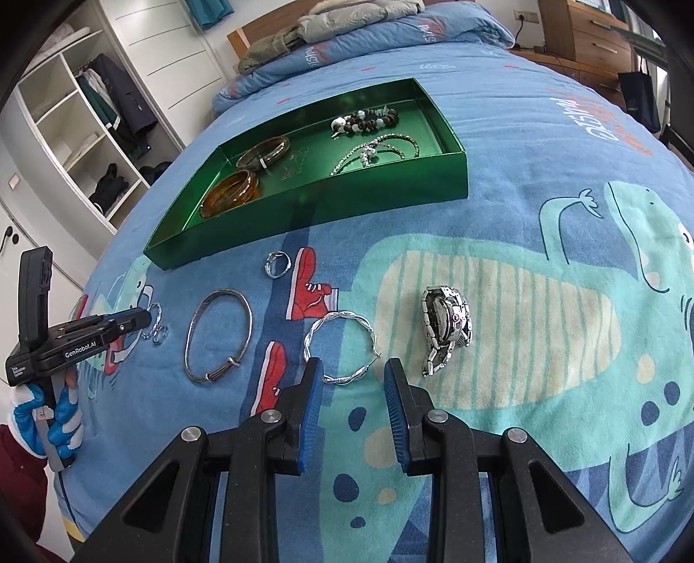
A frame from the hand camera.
**Question:** Give me the range from the camera to pixel <355, 184>.
**Answer:** 15.5 cm

**Question:** Which has the larger distance to the camera, pixel <554, 133> or pixel <533, 242>?
**Answer:** pixel <554, 133>

**Question:** How far does pixel <309, 113> lie from the point of view of this shot?
**Answer:** 29.3 cm

